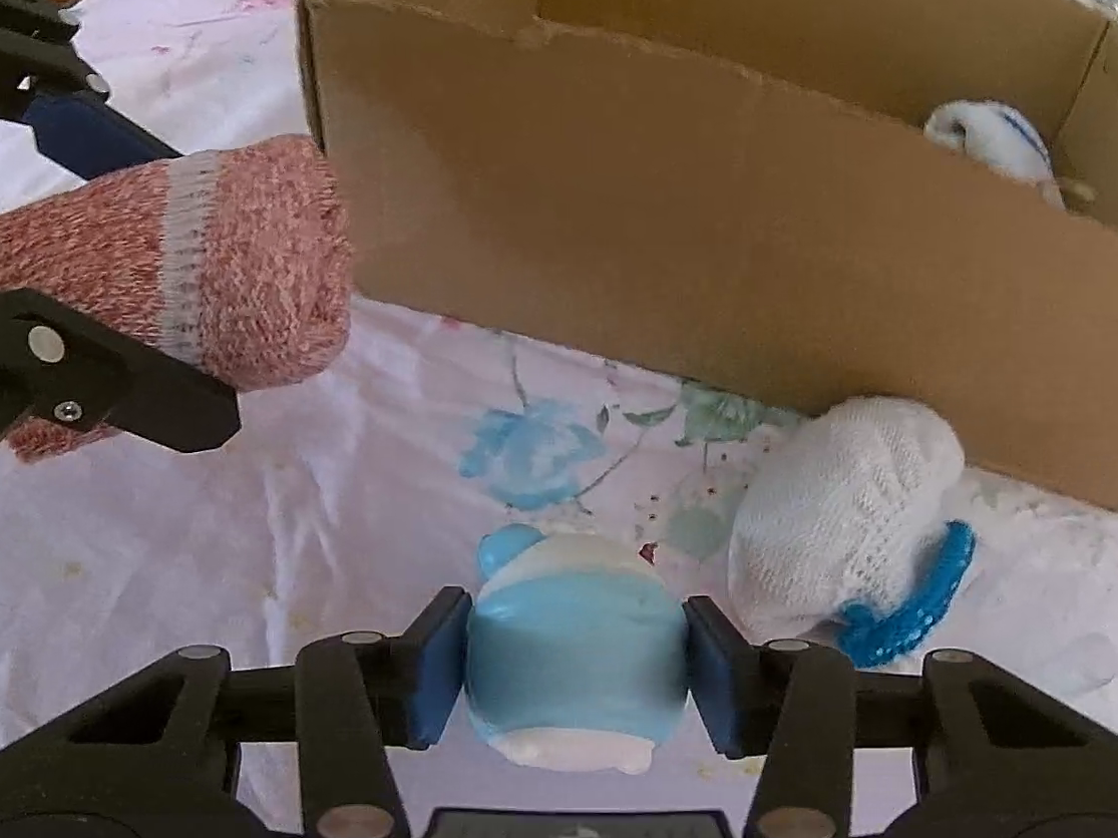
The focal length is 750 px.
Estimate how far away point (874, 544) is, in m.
0.166
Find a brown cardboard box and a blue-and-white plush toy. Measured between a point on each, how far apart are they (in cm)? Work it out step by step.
Brown cardboard box: at (617, 107), depth ≈ 15.3 cm
Blue-and-white plush toy: at (579, 637), depth ≈ 11.7 cm
Difference across the image ≈ 10.5 cm
Depth difference = 15.3 - 11.7 = 3.6 cm
Distance = √(difference across the image² + depth difference²) = √(10.5² + 3.6²) = 11.1 cm
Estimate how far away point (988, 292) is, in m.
0.162
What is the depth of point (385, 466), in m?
0.202
